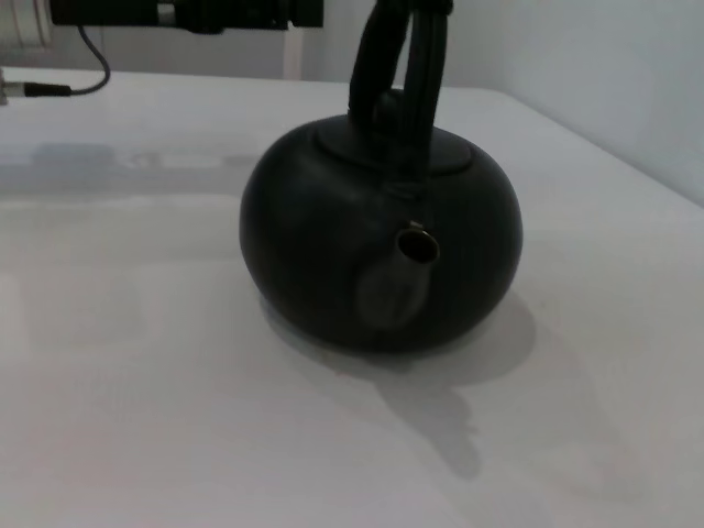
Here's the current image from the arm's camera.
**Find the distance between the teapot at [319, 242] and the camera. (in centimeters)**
27.0

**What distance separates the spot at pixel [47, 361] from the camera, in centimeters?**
28.4

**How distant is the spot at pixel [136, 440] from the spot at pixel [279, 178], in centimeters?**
11.9

